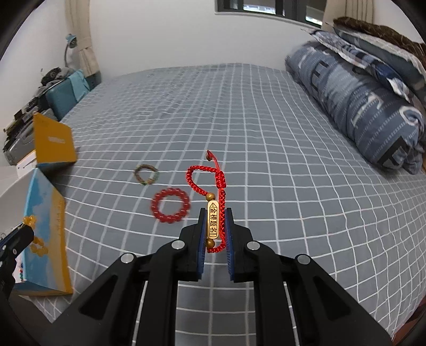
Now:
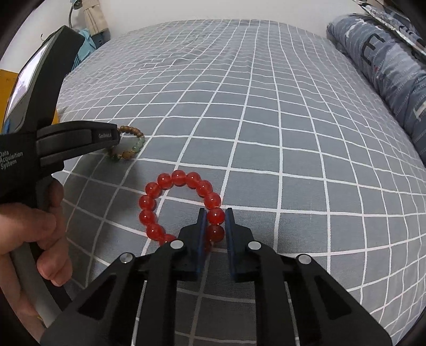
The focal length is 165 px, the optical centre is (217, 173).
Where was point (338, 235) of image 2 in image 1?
[254, 211]
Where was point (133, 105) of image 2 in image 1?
[138, 152]
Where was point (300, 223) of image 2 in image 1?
[230, 206]
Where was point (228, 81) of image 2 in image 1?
[197, 132]
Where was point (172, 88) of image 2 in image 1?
[161, 140]
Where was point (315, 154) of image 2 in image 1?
[244, 173]
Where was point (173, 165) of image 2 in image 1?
[168, 186]
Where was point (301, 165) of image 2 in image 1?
[233, 180]
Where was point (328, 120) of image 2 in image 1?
[260, 150]
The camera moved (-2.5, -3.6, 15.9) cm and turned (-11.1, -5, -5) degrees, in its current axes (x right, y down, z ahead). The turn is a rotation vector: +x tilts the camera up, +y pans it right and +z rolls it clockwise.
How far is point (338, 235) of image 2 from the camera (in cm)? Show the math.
Same point in image 1: (254, 211)
Lens distortion: too large to triangulate
Estimated depth ≈ 10.7 cm
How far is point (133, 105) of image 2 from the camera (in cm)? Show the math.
Same point in image 1: (138, 152)
Lens distortion: too large to triangulate
Estimated depth ≈ 22.8 cm
